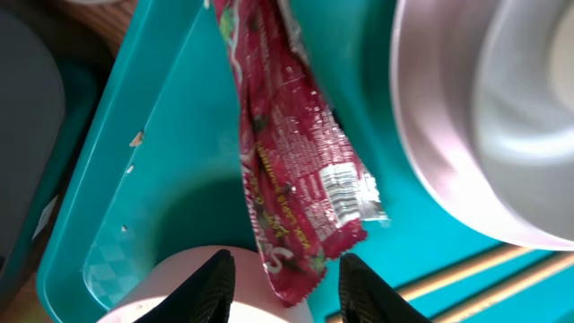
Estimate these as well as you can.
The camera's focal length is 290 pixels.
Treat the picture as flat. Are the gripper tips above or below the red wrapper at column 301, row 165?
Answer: Below.
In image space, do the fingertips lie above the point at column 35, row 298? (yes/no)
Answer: Yes.
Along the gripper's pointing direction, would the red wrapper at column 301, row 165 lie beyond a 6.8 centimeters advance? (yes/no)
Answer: No.
